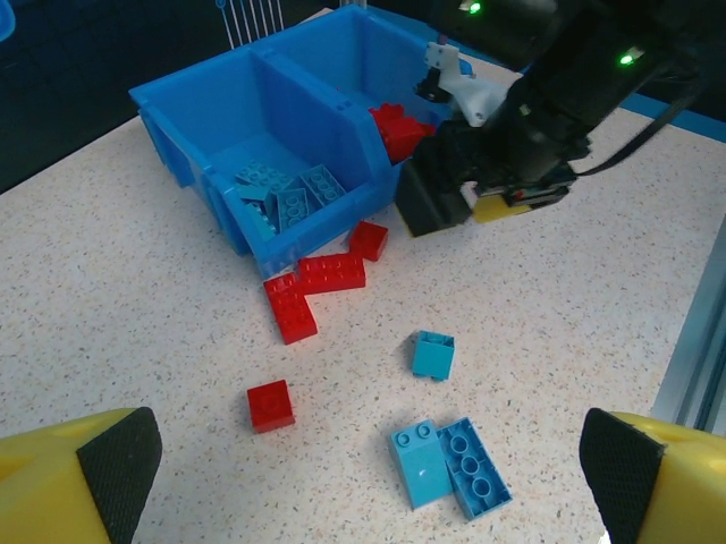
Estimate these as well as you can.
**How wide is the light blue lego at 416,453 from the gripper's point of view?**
1.3in

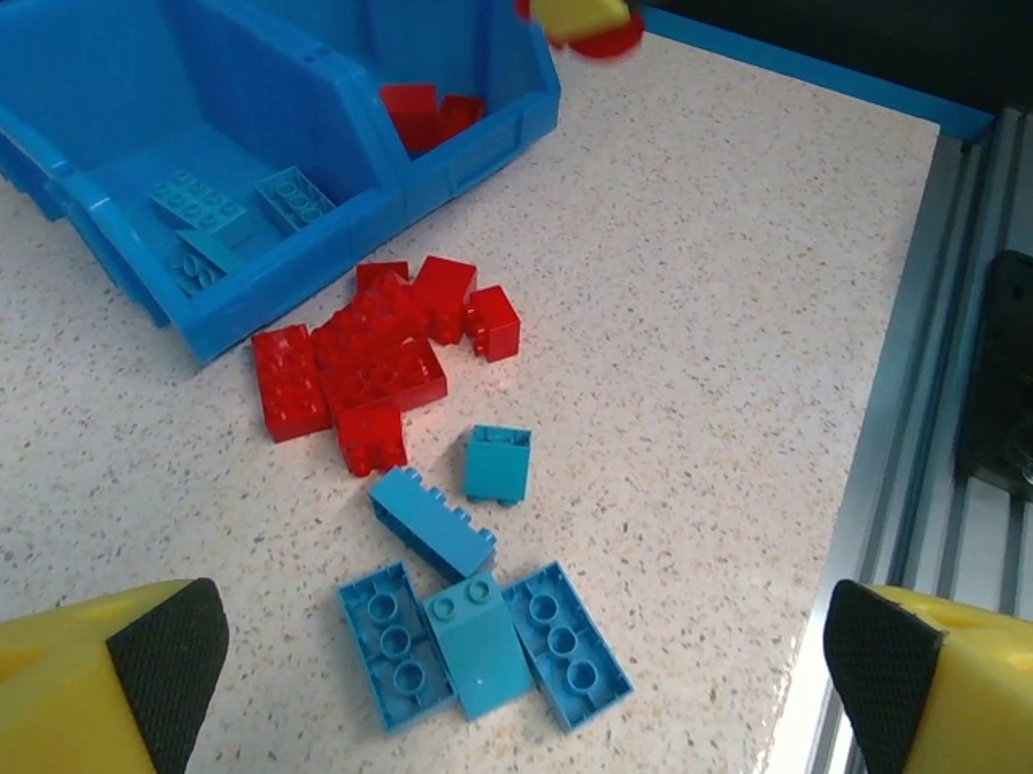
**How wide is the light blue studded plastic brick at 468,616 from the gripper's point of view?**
1.2in

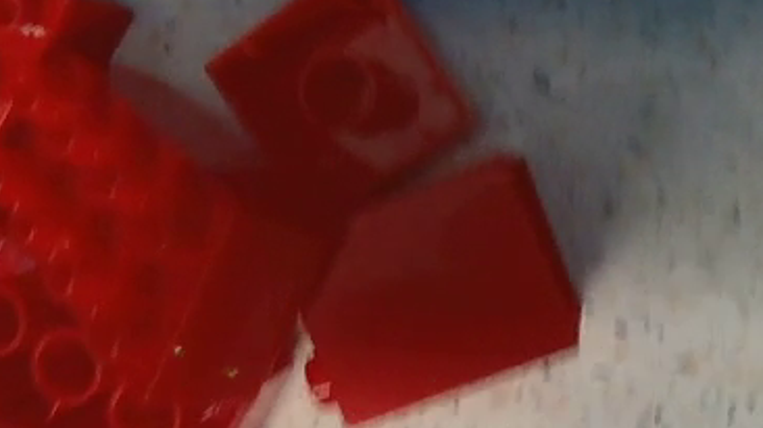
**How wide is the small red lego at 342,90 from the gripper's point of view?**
1.3in

